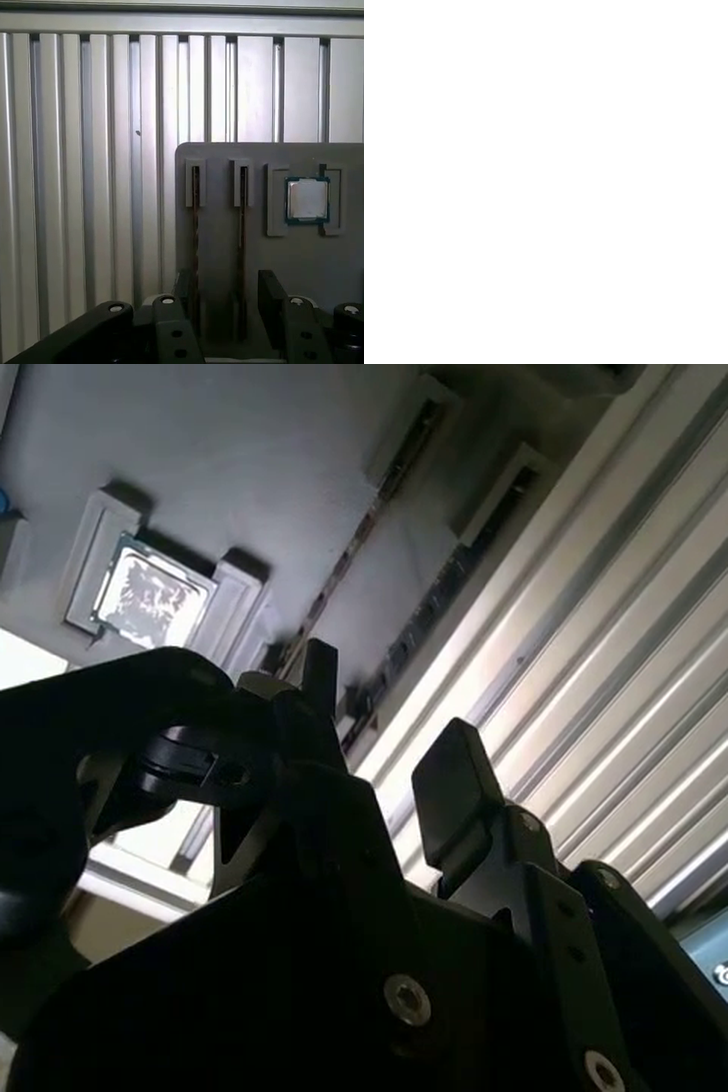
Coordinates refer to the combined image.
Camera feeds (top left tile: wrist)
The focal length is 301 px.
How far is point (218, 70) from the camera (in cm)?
25.0
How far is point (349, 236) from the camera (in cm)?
25.4
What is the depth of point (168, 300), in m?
0.116
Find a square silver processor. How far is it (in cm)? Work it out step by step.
Position in the image: (308, 200)
Edges: (307, 178), (307, 220)
Size in pixels = 220 - 178 = 42 px
Actual size: about 3.4 cm
Depth = focal length * actual size / size in pixels = 301 * 3.4 / 42 = 24.4 cm
